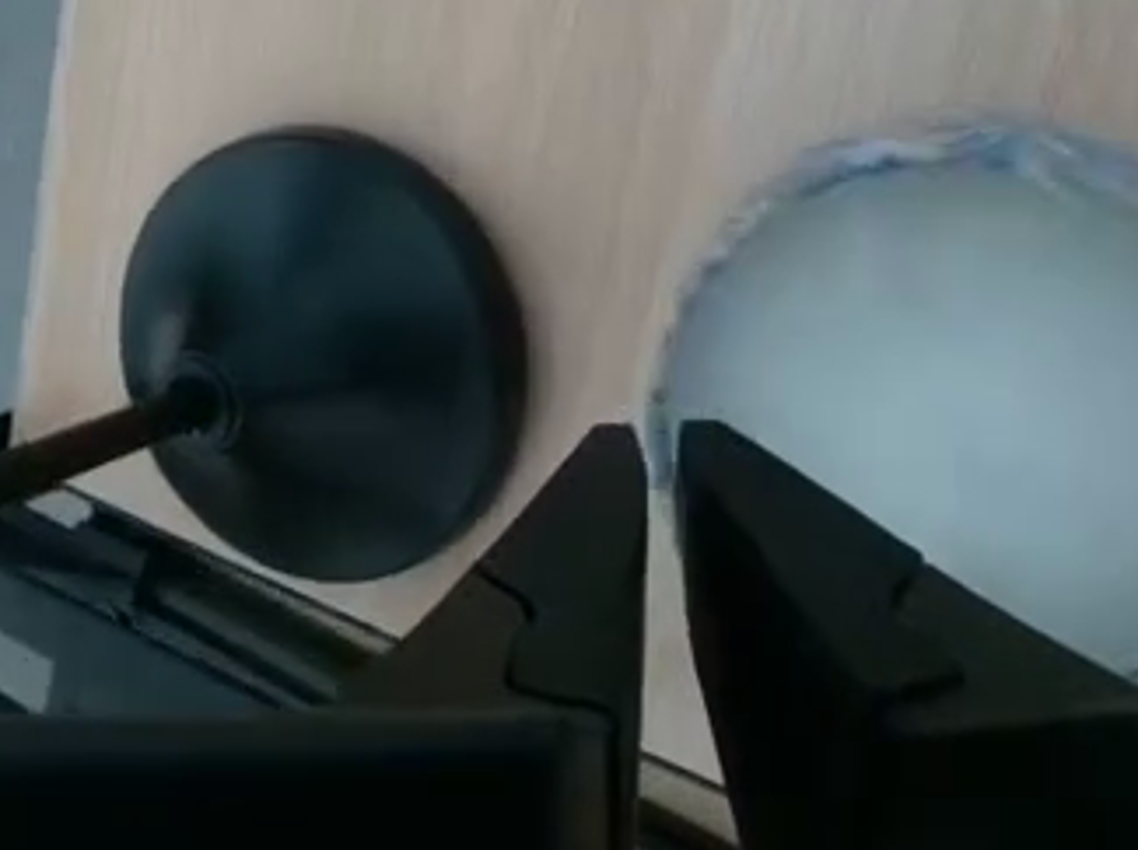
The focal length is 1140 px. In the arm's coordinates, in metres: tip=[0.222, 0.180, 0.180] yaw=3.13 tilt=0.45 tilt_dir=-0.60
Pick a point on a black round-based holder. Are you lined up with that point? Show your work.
Black round-based holder: at (327, 355)
Going straight down, the gripper lands at: (743, 374)
Error right in the image ≈ -0.055 m
Error up in the image ≈ 0.001 m
Image right, in the arm's axes = (cos(yaw), sin(yaw)) = (cos(3.13), sin(3.13)) = (-1.000, 0.012)
Image up, in the arm's axes = (-sin(yaw), cos(yaw)) = (-0.012, -1.000)
Move = error right * image right + error up * image up = -0.055 * (-1.000, 0.012) + 0.001 * (-0.012, -1.000) = (0.055, -0.002) m
Target = tip + move = (0.222, 0.180) + (0.055, -0.002) = (0.277, 0.178) m
Distance to move = sqrt(0.055^2 + (-0.002)^2) = 0.055 m
Lined up (within 0.02 m)? 0.055 >= 0.02, so no
